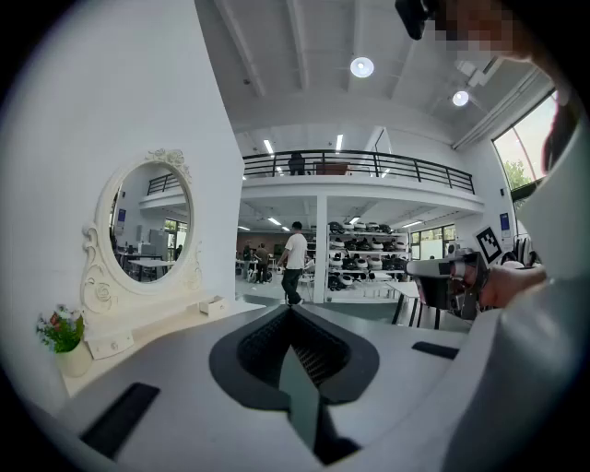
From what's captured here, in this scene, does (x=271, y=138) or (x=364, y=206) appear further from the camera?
(x=271, y=138)

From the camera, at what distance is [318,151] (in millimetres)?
3267

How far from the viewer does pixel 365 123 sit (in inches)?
127.60

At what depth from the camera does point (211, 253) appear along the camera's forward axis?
0.910 meters

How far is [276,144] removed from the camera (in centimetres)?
471.9

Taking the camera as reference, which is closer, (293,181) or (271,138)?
(293,181)

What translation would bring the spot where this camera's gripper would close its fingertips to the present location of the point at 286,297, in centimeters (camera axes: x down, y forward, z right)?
(141.8, 302.2, -16.3)

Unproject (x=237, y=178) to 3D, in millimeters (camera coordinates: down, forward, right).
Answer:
(-557, 1253, -540)

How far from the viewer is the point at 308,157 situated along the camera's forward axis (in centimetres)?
337.4

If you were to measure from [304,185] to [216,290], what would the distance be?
2.719 meters

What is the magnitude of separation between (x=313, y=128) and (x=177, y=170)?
189.89 inches

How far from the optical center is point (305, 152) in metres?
3.342

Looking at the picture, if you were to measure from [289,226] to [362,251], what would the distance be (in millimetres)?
3079

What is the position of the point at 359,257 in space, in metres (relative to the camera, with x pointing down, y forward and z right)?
(0.513, 2.985, 1.512)

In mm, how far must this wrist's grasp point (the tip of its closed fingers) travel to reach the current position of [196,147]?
1002

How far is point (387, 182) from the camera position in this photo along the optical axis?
2748 mm

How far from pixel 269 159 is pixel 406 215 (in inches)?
179.12

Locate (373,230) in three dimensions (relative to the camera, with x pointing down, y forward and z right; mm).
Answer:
(-95, 2800, 1773)

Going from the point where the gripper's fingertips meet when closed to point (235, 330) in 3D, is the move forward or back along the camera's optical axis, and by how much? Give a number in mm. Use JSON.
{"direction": "back", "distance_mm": 50}

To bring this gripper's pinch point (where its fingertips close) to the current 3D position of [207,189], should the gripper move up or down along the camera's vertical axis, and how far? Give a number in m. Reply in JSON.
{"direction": "up", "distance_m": 0.365}

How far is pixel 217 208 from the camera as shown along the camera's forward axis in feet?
3.161

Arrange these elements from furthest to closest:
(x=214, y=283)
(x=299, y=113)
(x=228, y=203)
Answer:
(x=299, y=113)
(x=228, y=203)
(x=214, y=283)

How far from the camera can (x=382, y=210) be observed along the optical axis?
3.602m

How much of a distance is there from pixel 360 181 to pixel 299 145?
3144 millimetres

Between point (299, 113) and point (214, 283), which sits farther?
point (299, 113)

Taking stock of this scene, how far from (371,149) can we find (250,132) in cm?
445.0

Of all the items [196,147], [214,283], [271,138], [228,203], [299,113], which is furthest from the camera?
[271,138]
